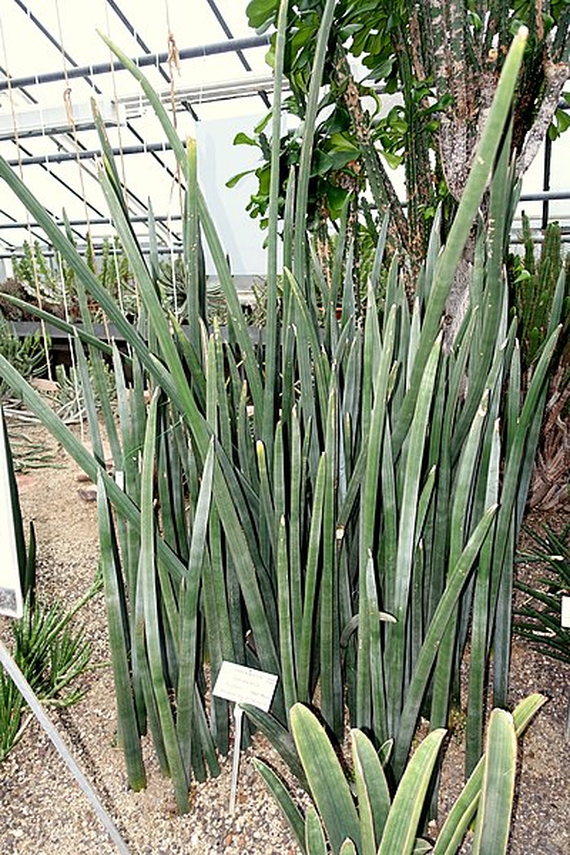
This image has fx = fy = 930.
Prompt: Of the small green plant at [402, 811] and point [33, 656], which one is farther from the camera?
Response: Point [33, 656] is further away.

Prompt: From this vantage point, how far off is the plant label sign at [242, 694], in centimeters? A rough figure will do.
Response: 136cm from the camera.

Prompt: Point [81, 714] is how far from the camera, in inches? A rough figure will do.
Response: About 65in from the camera.

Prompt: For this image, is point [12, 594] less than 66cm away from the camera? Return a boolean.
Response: False

